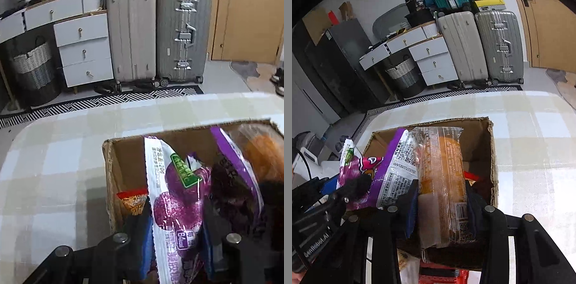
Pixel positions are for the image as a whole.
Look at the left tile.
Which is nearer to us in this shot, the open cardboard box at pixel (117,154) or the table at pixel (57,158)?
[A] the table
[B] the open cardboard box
B
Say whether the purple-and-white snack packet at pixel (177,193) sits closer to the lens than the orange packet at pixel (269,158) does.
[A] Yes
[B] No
A
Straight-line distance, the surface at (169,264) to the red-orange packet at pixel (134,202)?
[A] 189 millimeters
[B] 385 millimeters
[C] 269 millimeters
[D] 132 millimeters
D
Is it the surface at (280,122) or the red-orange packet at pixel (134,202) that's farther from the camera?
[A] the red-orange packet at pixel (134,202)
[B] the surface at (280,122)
B
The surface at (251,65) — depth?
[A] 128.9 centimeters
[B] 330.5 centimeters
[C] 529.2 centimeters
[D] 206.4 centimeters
D
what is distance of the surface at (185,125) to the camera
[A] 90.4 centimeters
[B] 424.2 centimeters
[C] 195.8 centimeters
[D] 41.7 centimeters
D
